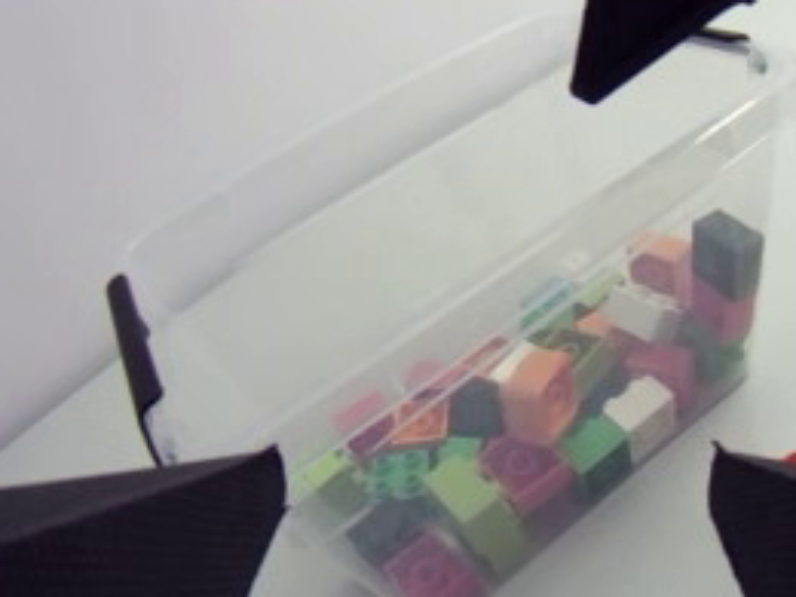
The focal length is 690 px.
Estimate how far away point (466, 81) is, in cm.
37.1
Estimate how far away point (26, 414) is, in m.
0.535
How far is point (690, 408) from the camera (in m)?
0.341
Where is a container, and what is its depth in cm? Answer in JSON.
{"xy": [445, 307], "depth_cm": 19.7}
